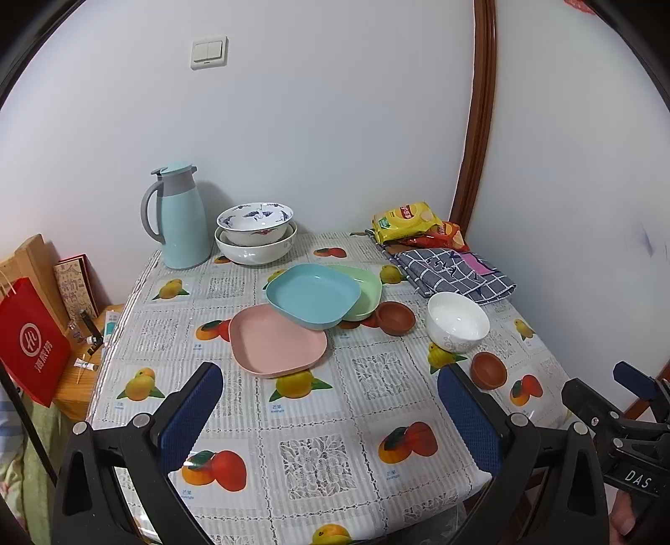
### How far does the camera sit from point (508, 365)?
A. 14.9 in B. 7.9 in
A

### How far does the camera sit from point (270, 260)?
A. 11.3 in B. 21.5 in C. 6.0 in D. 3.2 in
B

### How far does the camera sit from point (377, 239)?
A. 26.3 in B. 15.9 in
A

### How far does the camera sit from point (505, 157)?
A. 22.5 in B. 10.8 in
A

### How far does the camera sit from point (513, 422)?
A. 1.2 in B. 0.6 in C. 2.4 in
C

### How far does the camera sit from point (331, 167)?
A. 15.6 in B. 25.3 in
B

